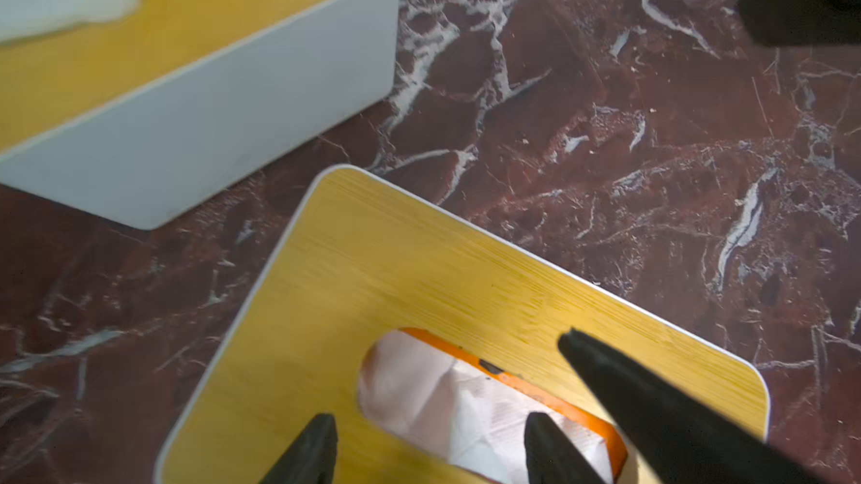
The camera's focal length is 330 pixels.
Could you tell me how far to the left or right the tissue box at (x=124, y=116) is from the fingers (inches)? Format: JSON Positive means right.
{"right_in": -5.2}

How much should the hand move up or down, in its own frame, to line up with the tissue box at (x=124, y=116) (inches)? Format: JSON Positive means down.
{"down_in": -2.7}

how far do I still have to push forward to be even with the tissue box at (x=124, y=116)
In inches, please. Format: JSON
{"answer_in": 3.4}

